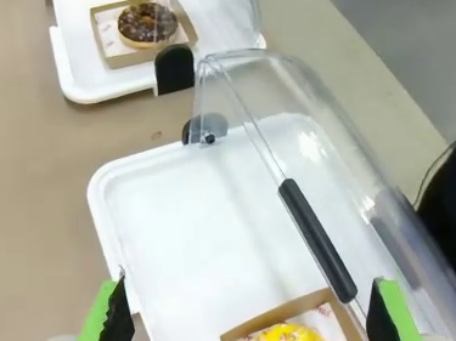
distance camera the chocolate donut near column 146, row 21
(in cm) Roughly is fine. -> Estimated at 64 cm.
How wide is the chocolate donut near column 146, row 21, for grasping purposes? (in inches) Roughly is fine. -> 4 in wide.
